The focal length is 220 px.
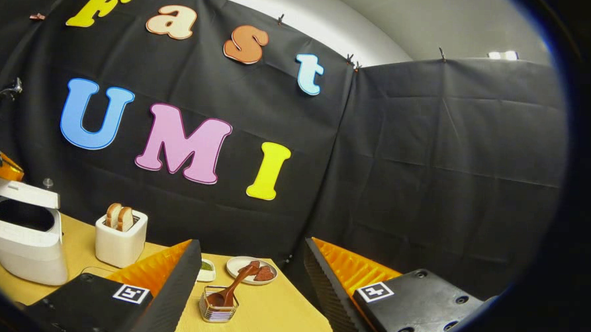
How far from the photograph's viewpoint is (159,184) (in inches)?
29.12

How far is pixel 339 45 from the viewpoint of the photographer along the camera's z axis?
137.7 cm

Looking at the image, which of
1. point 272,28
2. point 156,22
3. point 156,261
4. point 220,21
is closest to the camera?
point 156,261

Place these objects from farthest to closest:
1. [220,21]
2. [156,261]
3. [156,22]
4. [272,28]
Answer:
1. [272,28]
2. [220,21]
3. [156,22]
4. [156,261]

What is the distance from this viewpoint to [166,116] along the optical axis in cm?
72.5

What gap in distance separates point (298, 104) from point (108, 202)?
1061 millimetres

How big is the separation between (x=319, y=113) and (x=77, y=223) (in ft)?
4.423

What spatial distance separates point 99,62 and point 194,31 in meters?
0.479

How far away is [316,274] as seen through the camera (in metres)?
0.117

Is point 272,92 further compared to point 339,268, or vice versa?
point 272,92

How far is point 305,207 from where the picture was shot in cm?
116.3

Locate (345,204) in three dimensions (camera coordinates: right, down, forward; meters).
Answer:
(0.277, 0.236, 1.141)

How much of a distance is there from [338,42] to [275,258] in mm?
1727

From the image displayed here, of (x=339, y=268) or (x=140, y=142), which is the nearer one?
(x=339, y=268)

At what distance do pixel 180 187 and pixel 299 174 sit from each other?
59.5 cm

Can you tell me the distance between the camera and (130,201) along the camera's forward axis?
2.202ft

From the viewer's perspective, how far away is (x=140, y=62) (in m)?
0.618

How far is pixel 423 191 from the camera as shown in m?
0.907

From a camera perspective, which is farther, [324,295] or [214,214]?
[214,214]

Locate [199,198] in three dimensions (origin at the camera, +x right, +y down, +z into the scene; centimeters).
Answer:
(-40.1, 16.7, 83.8)

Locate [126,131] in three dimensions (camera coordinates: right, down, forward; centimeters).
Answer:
(-65.8, -14.4, 63.7)

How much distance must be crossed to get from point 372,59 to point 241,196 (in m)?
1.689

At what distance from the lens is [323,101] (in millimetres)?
1198
